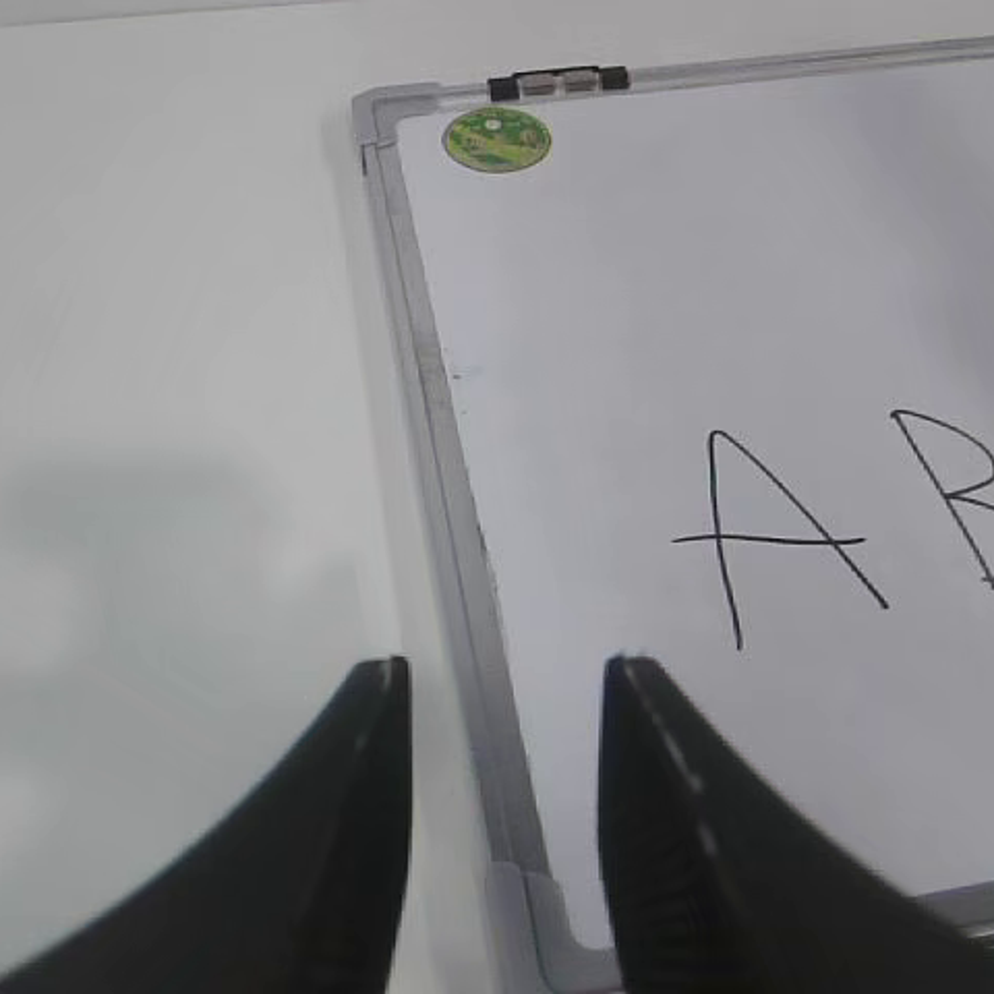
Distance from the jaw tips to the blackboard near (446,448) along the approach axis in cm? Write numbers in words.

twenty-seven centimetres

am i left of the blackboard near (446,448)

no

